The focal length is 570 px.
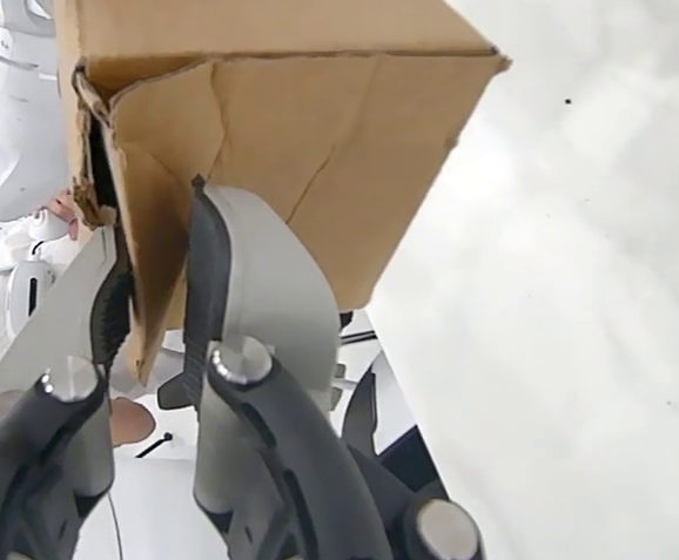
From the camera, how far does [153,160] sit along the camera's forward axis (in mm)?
103

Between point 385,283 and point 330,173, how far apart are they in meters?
0.32

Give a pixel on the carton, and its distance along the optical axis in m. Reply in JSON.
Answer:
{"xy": [268, 99], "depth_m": 0.108}

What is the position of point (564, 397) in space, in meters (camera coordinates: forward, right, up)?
(0.315, 0.107, -0.057)

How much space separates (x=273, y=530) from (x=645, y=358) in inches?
9.44

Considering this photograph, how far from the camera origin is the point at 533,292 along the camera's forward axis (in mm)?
325

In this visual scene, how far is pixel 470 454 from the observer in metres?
0.38

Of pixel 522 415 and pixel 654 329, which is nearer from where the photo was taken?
pixel 654 329

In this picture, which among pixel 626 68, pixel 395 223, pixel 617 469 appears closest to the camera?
pixel 395 223

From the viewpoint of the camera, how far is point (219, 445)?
83 millimetres

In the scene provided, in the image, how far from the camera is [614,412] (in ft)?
0.95

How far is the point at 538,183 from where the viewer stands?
31.5 cm

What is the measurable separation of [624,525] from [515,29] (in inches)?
9.58

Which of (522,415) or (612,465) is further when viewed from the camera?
(522,415)

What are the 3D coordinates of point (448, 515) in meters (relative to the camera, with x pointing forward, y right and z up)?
(0.079, 0.013, -0.030)

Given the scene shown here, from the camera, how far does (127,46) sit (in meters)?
0.09

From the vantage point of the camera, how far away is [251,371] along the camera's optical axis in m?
0.08

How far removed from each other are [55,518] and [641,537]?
280 millimetres
